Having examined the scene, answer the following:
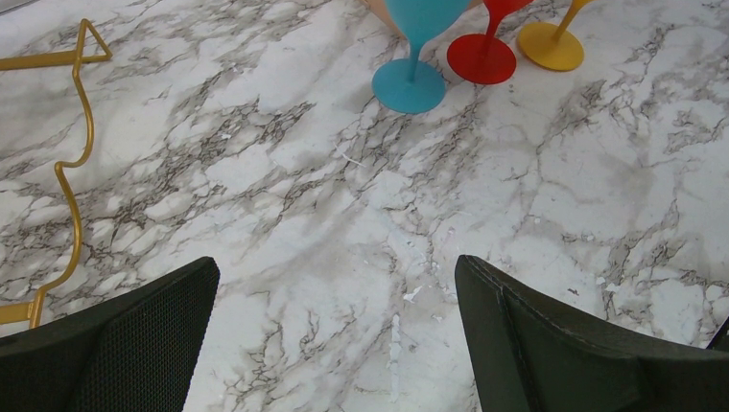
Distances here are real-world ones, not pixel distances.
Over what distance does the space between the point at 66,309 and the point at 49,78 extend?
254 millimetres

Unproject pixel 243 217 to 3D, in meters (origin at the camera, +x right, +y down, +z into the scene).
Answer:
(-0.102, 0.010, 0.348)

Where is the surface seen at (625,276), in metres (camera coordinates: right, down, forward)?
(0.213, 0.057, 0.339)

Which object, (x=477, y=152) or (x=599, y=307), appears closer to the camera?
(x=599, y=307)

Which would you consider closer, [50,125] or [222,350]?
[222,350]

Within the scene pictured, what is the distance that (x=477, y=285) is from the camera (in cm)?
12.6

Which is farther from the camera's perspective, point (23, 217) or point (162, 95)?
point (162, 95)

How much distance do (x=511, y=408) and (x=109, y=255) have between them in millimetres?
331

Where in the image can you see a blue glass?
(409, 84)

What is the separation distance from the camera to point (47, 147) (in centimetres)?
37.3

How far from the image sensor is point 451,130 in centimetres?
40.3

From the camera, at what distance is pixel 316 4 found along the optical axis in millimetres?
485

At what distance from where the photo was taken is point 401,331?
309 mm

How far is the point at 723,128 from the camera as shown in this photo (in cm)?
42.0

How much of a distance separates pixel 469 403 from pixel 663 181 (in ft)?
0.91

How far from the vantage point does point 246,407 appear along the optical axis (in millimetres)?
279

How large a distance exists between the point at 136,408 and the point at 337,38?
0.43 meters

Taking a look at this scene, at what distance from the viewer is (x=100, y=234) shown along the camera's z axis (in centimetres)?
33.5
